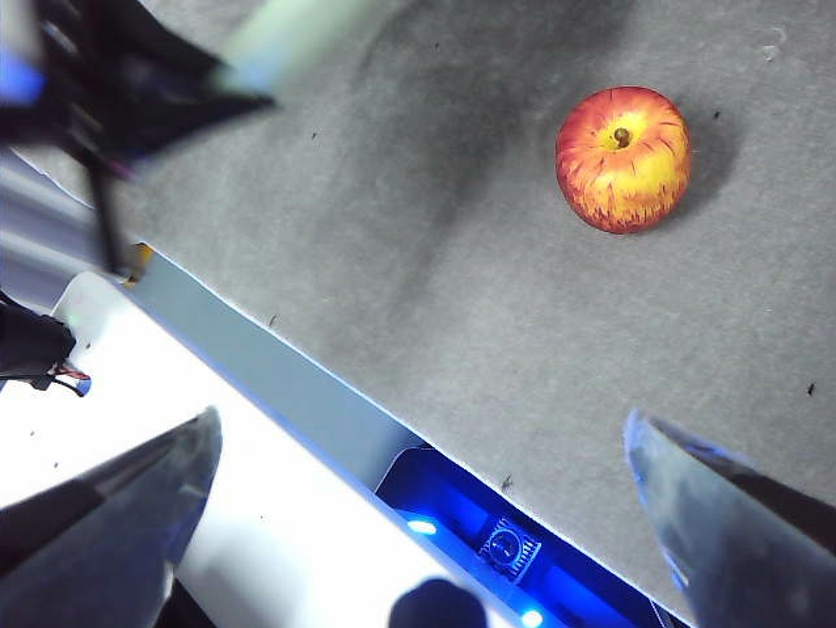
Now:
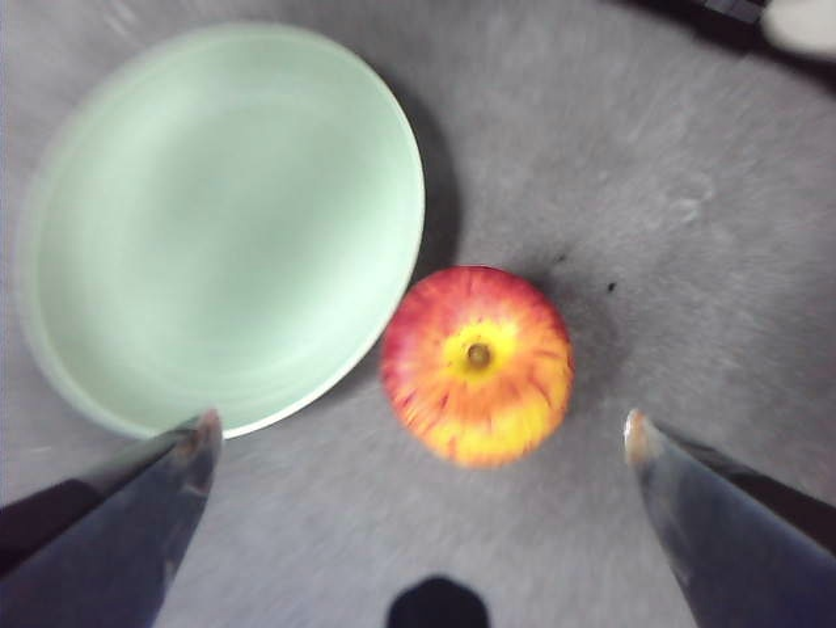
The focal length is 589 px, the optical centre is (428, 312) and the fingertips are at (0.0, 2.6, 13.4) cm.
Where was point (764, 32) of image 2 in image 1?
out of view
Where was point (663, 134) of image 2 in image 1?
[743, 7]
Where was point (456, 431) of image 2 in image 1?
[612, 177]
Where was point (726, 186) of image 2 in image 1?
[796, 30]
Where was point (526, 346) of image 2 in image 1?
[653, 121]
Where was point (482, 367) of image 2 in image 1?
[625, 142]
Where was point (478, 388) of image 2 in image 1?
[624, 151]
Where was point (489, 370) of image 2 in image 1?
[630, 143]
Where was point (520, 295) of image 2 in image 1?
[646, 94]
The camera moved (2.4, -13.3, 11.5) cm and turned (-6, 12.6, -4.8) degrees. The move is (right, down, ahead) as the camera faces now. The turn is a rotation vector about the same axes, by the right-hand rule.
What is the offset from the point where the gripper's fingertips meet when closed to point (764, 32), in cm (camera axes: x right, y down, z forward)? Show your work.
In image 1: out of view, so can't triangulate
Estimated depth ~ 24.8 cm
Right of the camera = (x - centre x) * depth / focal length = (764 - 428) * 24.8 / 589 = 14.1 cm
Down from the camera = (y - centre y) * depth / focal length = (32 - 312) * 24.8 / 589 = -11.8 cm
From the fingertips = (right, down, depth) - fingertips = (14.1, -11.8, 24.8) - (0.0, 2.6, 13.4) = (14.1, -14.4, 11.4) cm
Between the fingers? no
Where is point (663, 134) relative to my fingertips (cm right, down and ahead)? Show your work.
In image 1: (743, 7)
Lens distortion: small
With the camera's turn undone = (743, 7) rotated by (6, -12.6, 4.8) degrees = (629, -21)
Disparity in y = -21 - 134 = -155 px
Pixels from centre = -21 - 312 = -333 px
Depth = (focal length * move down - pixels from centre * move ahead) / disparity = (589 * (-13.3) - (-333) * 11.5) / (-155) = (-7833.7 - (-3829.5)) / (-155) = -4004.2 / (-155) = 25.8 cm
Right of the camera = (x - centre x) * depth / focal length = (663 - 428) * 25.8 / 589 = 10.3 cm
Down from the camera = (y - centre y) * depth / focal length = (134 - 312) * 25.8 / 589 = -7.8 cm
From the fingertips = (right, down, depth) - fingertips = (10.3, -7.8, 25.8) - (0.0, 2.6, 13.4) = (10.3, -10.4, 12.4) cm
Between the fingers? no
